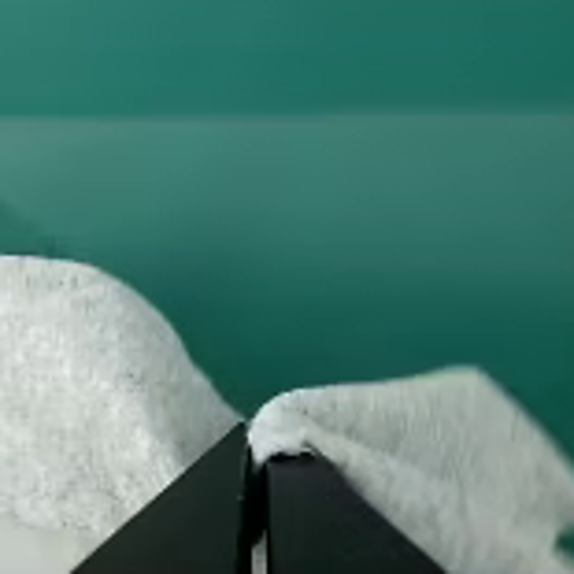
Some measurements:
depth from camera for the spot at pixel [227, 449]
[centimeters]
It's roughly 14.8cm from the lens.

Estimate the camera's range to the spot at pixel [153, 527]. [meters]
About 0.117m from the camera.

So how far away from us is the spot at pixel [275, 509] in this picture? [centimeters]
The spot at pixel [275, 509] sits about 12.6cm away.

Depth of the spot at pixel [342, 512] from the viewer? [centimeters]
I'd estimate 12.2cm.

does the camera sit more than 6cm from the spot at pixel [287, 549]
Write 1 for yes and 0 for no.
1

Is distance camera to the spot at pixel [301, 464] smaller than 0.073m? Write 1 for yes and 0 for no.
0

